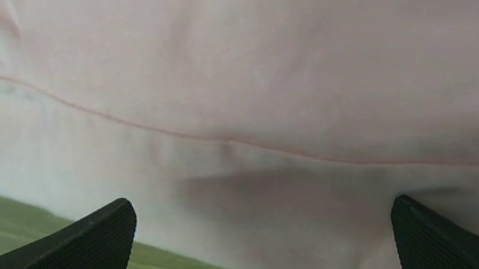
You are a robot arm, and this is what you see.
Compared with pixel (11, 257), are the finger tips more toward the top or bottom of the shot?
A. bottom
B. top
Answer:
B
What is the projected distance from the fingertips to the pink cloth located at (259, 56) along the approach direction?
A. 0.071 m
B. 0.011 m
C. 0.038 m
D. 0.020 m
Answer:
C
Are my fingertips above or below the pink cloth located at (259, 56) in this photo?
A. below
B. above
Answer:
A
